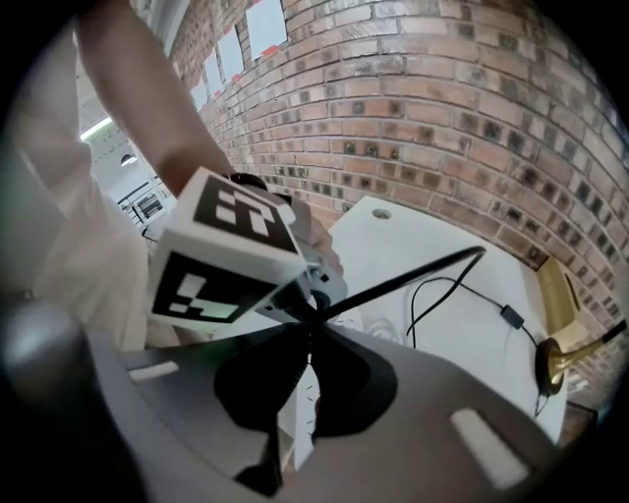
Q: What depth would a depth sensor at the camera report for the point at column 412, row 299? A rough figure will do.
A: The point at column 412, row 299 sits about 23 centimeters away.
Q: which of the point at column 432, row 179 and the point at column 349, row 179 does the camera see from farther away
A: Looks like the point at column 349, row 179.
Q: How far does the camera sit from the point at column 327, row 166? A rough figure will do.
A: The camera is 53 centimeters from the point at column 327, row 166.
Q: Estimate how far from the lens the point at column 451, row 283 is. A rough figure will do.
A: It's 24 centimeters away.
Q: I need to know which is nearer the camera, the point at column 422, row 310 or the point at column 339, row 194.
A: The point at column 422, row 310 is nearer.
Q: Distance of the point at column 412, row 299 relative to the point at column 422, row 310? A rough figure will do.
A: 3 centimeters
Q: distance the point at column 451, row 283 and the point at column 432, row 179
A rough figure will do.
A: Roughly 29 centimeters in a straight line.
